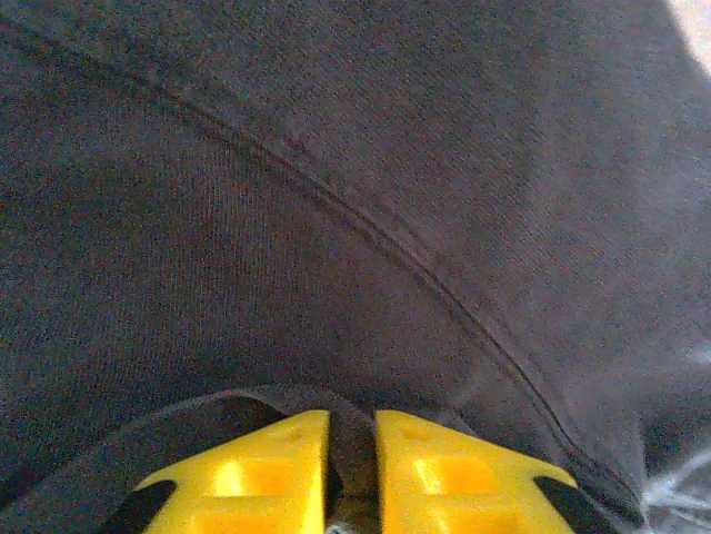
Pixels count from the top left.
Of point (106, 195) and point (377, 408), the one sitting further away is point (377, 408).
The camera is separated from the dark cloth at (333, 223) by 3.9 inches.
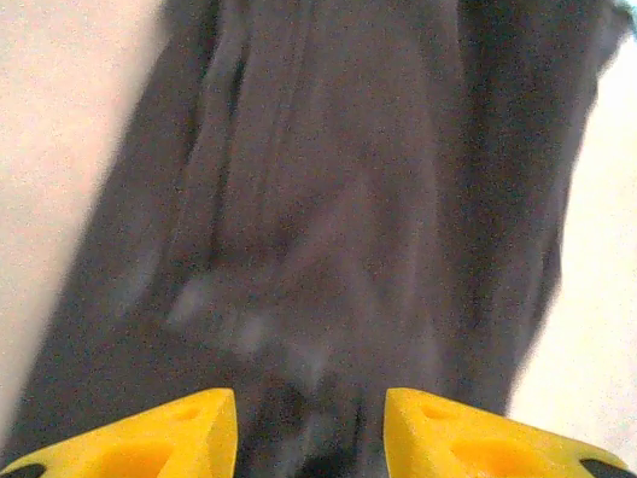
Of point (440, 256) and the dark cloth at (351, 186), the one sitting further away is point (440, 256).
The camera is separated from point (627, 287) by 13.2 inches.
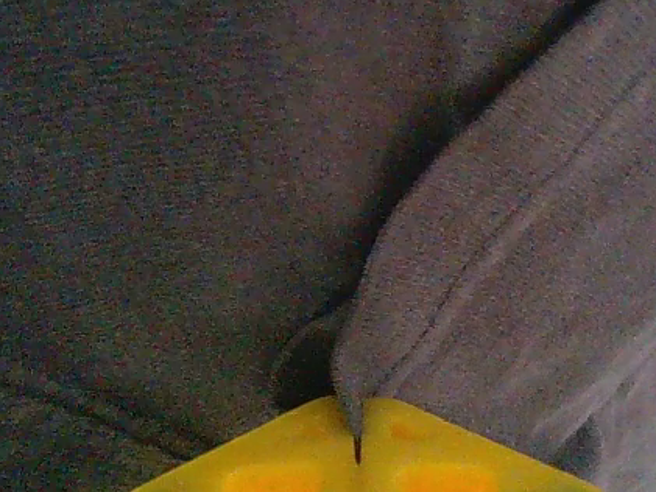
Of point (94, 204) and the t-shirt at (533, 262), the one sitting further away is the t-shirt at (533, 262).
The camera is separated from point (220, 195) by 3.1 inches.
